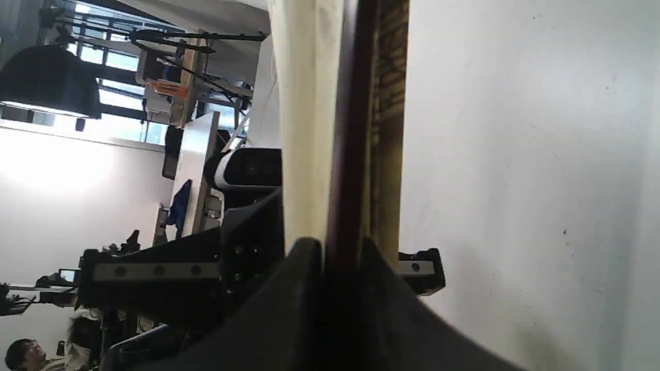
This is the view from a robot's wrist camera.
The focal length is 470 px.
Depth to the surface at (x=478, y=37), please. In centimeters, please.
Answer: Close to 32 cm.
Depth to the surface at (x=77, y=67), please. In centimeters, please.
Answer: Close to 353 cm.
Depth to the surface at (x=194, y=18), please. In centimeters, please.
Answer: Close to 292 cm.
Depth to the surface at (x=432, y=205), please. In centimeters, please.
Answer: Close to 34 cm.
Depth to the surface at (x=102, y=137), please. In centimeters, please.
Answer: Close to 395 cm.
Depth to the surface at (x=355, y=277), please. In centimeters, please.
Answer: Close to 9 cm.
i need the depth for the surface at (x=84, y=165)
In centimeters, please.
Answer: It's 383 cm away.
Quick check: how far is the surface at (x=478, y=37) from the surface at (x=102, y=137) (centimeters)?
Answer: It's about 416 cm.
